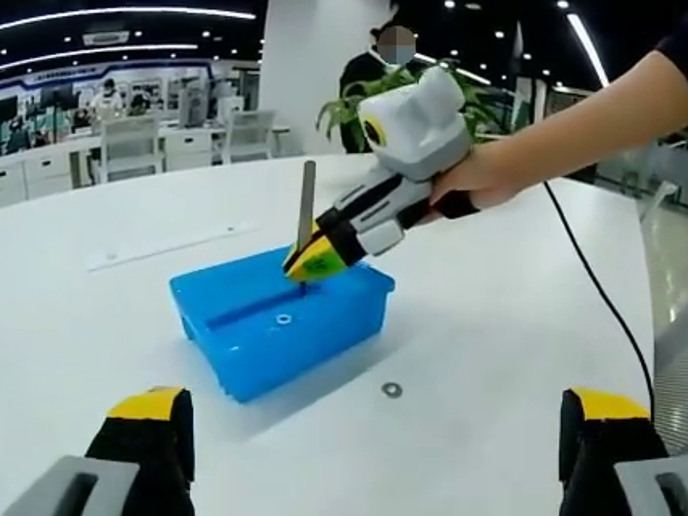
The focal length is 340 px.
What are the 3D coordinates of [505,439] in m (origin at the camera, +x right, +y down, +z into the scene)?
(0.107, 0.127, 0.191)

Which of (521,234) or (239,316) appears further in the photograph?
(521,234)

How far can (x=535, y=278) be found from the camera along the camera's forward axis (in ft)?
1.38

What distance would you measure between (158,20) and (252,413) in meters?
5.78

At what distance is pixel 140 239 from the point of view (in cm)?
46.2

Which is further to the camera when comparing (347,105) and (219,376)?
(347,105)

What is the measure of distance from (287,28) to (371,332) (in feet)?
12.27

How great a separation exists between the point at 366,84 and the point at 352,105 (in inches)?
4.09

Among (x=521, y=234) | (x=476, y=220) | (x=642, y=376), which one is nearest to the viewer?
(x=642, y=376)

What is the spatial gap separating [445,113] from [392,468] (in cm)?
23.8

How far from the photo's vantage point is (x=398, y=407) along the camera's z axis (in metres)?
0.23

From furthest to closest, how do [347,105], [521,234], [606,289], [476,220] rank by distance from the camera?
[347,105]
[476,220]
[521,234]
[606,289]

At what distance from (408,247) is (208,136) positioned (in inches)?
97.34

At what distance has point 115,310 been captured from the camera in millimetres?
297

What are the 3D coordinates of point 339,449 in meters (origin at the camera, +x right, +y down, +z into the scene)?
(-0.005, 0.121, 0.191)

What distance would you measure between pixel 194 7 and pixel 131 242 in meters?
5.01

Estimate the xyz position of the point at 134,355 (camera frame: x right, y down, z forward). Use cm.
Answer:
(-18.2, 8.5, 24.5)

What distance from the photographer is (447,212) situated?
0.931ft

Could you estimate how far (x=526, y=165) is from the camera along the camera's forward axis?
0.24 meters

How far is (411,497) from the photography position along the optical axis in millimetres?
158

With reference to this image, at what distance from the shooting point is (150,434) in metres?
0.07

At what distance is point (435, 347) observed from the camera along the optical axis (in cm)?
28.9

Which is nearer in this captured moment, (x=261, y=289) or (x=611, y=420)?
(x=611, y=420)
